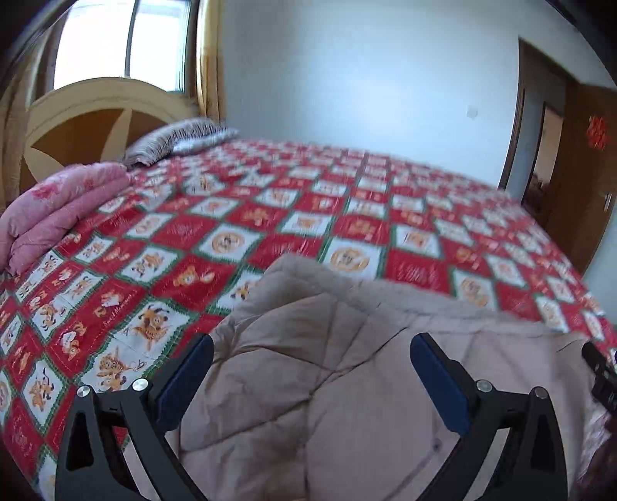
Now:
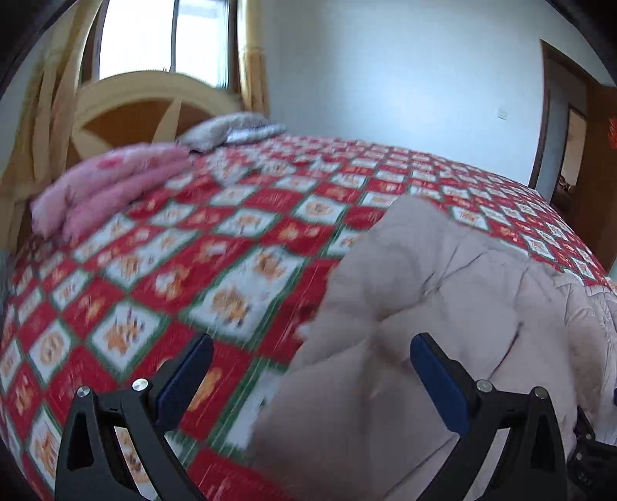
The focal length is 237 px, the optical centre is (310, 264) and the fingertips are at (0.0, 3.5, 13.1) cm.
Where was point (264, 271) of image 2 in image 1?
[147, 332]
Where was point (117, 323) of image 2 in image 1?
[37, 379]
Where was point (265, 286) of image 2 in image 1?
[143, 353]
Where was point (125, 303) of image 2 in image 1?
[43, 358]
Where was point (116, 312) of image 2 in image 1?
[37, 367]
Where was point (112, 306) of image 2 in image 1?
[34, 360]
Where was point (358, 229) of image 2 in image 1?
[262, 270]
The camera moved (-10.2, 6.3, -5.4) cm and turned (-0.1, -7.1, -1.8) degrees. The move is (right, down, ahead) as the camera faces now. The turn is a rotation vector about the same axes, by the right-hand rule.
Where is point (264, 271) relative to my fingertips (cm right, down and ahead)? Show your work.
Match in image 1: (147, 332)
Lens distortion: too large to triangulate
Depth ≈ 28.8 cm
Right of the camera = (x − centre x) × depth / focal length = (264 − 310) × 28.8 / 237 = -5.6 cm
Down from the camera = (y − centre y) × depth / focal length = (271 − 264) × 28.8 / 237 = 0.9 cm
From the fingertips = (right, down, depth) − fingertips = (-5.6, 0.9, 28.8) − (0.0, 3.5, 13.1) = (-5.6, -2.6, 15.7) cm
Between the fingers? no
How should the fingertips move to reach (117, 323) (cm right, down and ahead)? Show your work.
Match in image 1: (37, 379)
Lens distortion: too large to triangulate
Depth ≈ 19.8 cm
Right of the camera ≈ -22.0 cm
Down from the camera ≈ 6.6 cm
From the fingertips = (right, down, depth) − fingertips = (-22.0, 6.6, 19.8) − (0.0, 3.5, 13.1) = (-22.0, 3.1, 6.7) cm
Between the fingers? no
